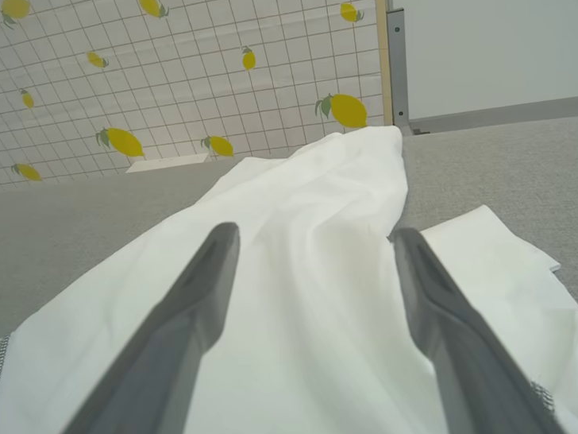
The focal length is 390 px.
Estimate depth: the point at x=391, y=202. [centimeters]
30.1 centimeters
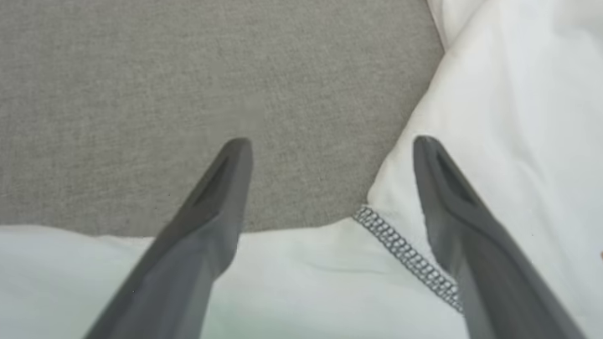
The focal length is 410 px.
Estimate depth: the point at x=172, y=105. [centimeters]
18.7 centimeters
